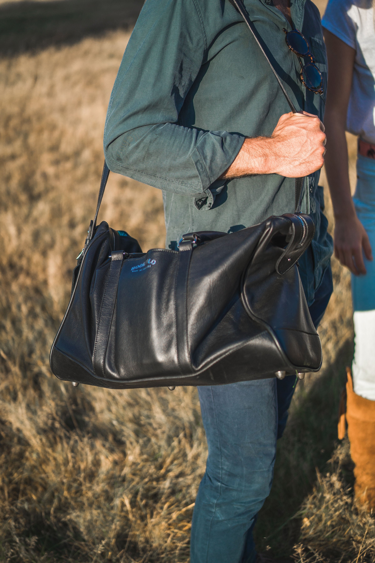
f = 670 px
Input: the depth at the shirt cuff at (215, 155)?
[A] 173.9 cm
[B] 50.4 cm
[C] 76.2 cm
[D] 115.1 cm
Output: [D] 115.1 cm
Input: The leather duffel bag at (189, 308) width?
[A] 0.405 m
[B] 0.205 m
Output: [A] 0.405 m
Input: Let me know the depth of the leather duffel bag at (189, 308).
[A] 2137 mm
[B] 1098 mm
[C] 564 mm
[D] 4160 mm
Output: [B] 1098 mm
